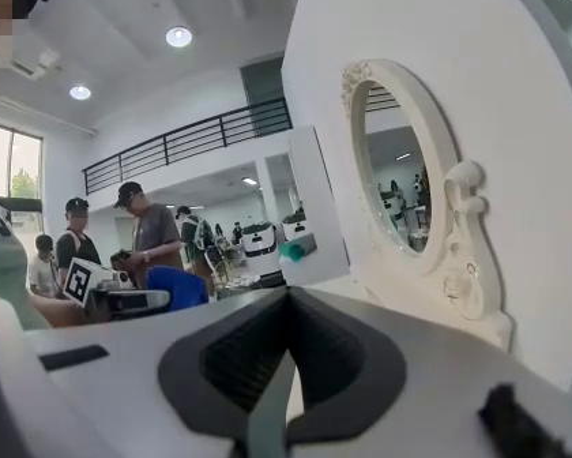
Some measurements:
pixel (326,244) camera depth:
1.892 m.
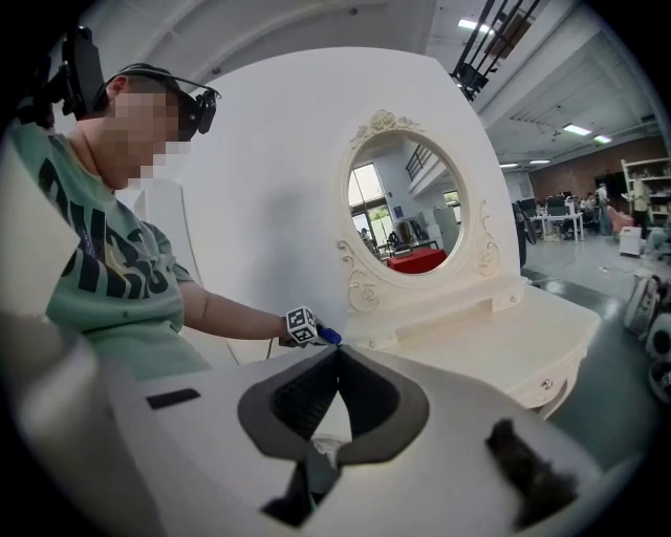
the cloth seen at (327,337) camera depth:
0.527 m.
